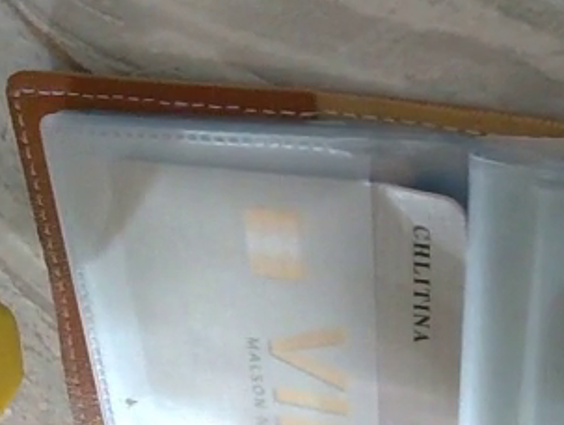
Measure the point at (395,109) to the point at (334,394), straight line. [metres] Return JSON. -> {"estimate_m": 0.043}
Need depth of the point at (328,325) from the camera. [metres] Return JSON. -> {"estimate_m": 0.104}
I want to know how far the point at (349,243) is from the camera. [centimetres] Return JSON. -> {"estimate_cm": 9.7}
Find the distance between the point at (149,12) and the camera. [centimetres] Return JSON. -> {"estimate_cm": 11.3}
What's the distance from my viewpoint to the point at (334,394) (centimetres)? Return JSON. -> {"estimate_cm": 10.9}
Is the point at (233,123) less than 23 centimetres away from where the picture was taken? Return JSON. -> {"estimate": true}
